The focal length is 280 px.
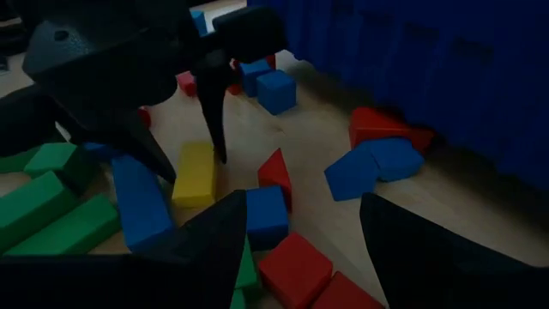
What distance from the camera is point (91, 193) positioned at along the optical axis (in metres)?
0.23

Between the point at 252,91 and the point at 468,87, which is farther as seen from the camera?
the point at 252,91

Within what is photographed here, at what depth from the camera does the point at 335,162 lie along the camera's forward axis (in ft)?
0.73

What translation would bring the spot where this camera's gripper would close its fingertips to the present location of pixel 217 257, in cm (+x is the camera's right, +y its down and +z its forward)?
(-2.6, 0.8, -3.6)

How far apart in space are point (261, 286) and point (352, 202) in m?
0.09

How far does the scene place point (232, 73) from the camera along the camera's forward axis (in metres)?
0.19

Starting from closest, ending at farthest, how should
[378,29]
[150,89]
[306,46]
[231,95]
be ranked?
[150,89]
[378,29]
[306,46]
[231,95]

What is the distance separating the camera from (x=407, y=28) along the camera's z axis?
18.0 centimetres

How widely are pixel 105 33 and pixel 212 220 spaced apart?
0.307 feet

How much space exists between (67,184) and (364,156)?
0.752ft

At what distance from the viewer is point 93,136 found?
0.18 metres

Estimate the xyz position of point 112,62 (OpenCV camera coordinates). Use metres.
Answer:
(-0.067, -0.038, 0.112)

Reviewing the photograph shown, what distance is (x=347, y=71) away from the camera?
231 millimetres

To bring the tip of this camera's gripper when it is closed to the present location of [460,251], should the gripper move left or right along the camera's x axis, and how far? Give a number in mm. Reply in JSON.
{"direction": "right", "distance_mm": 31}

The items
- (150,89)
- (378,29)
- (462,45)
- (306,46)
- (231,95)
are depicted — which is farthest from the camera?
(231,95)

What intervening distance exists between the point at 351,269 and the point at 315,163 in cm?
9.2

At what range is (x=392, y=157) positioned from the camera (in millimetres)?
210

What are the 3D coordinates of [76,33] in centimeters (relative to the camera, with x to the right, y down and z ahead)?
(-8.5, -5.1, 11.7)

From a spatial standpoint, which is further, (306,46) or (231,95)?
(231,95)

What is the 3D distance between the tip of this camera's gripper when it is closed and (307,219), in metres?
0.10

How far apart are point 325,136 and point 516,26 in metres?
0.15

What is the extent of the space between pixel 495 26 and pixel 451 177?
119 mm

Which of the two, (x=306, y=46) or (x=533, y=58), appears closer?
(x=533, y=58)

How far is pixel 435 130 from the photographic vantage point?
0.646 feet

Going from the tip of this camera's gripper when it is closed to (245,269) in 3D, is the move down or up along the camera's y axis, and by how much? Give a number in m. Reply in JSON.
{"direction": "down", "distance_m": 0.042}

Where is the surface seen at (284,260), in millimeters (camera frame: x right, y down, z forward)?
(4, 56, 150)

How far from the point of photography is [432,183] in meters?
0.22
